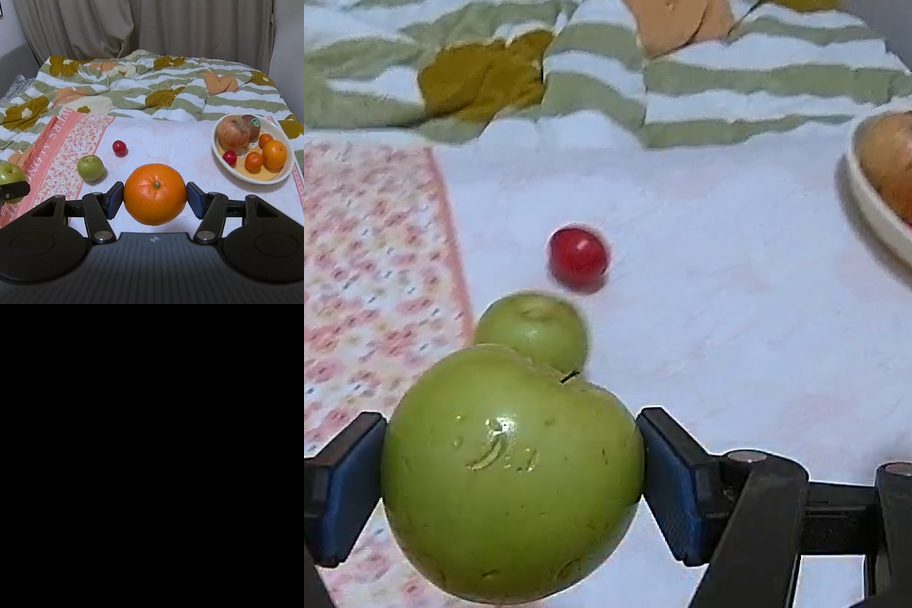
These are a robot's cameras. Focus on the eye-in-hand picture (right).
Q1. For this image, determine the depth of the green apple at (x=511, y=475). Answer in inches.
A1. 4.7 in.

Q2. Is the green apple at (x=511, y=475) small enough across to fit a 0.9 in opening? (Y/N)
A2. N.

